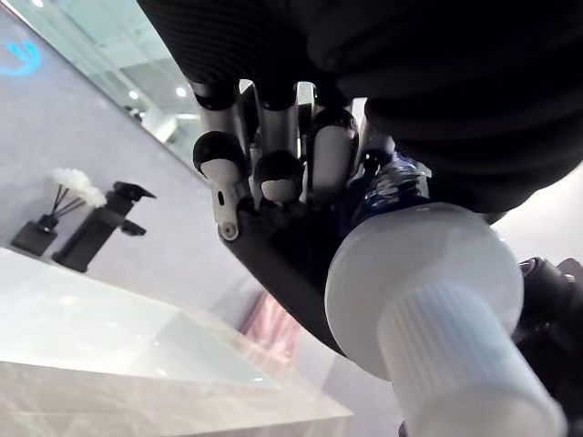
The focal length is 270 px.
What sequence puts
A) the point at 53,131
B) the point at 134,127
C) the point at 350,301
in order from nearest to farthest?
the point at 350,301, the point at 53,131, the point at 134,127

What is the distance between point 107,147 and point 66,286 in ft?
0.92

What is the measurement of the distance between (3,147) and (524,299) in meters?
0.69

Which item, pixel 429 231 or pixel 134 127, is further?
pixel 134 127

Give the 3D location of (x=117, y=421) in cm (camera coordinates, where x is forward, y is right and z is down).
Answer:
(19.9, -13.2, 14.0)

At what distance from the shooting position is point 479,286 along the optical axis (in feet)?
0.24

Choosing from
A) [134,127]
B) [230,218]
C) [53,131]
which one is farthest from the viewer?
[134,127]

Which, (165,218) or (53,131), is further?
(165,218)

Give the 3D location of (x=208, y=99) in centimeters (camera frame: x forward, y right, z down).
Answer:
(10.0, -3.3, -4.6)

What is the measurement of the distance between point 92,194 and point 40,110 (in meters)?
0.16

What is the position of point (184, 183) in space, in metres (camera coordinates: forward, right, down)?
(0.711, -0.296, -0.113)

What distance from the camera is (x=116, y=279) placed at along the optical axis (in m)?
0.63

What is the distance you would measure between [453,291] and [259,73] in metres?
0.08

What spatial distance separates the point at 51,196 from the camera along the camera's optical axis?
20.18 inches

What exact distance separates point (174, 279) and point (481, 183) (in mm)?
782

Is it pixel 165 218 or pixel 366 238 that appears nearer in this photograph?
pixel 366 238

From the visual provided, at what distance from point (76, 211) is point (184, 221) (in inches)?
9.31

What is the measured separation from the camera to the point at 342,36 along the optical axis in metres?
0.06

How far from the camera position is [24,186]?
0.48 meters

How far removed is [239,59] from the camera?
8.1 cm

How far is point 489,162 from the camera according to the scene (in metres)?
0.06

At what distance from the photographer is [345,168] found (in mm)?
125

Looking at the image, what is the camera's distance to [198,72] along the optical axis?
0.09 metres
